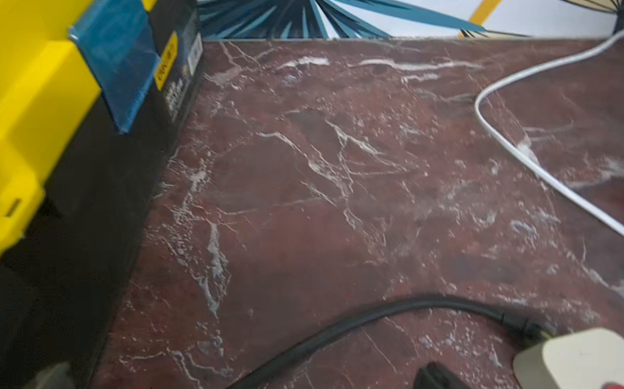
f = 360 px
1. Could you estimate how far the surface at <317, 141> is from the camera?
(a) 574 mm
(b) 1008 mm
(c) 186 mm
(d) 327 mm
d
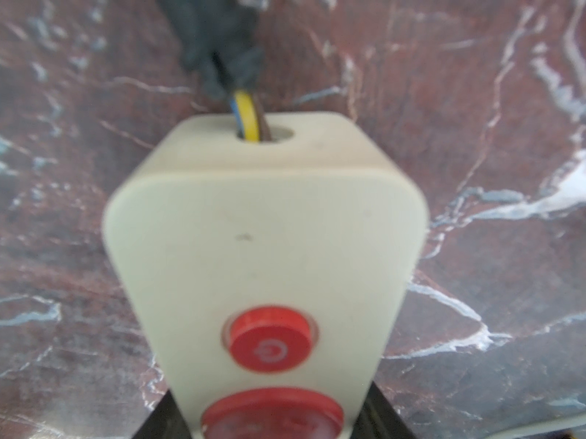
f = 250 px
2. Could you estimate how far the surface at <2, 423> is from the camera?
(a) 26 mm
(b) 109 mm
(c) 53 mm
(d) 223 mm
b
